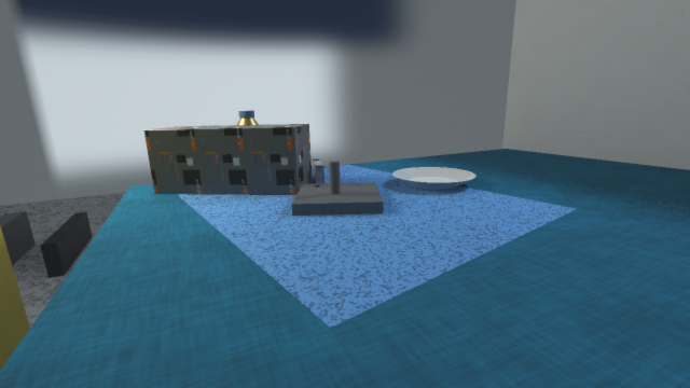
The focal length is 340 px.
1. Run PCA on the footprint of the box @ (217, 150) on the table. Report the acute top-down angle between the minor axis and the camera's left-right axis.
83°
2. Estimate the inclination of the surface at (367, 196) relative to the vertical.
90°
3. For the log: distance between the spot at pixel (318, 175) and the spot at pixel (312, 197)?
15.6 centimetres
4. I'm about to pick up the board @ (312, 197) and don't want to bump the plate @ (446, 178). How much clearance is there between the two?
4.5 centimetres
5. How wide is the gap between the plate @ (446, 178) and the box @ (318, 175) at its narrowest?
12.5 centimetres
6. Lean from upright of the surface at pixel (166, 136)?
0°
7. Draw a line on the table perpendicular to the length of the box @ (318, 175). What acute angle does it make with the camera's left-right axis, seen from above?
9°
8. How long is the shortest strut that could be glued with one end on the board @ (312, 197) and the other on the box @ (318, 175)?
6.5 centimetres
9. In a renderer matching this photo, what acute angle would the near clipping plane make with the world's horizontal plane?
76°
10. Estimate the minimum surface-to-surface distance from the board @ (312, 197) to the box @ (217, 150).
0.5 centimetres
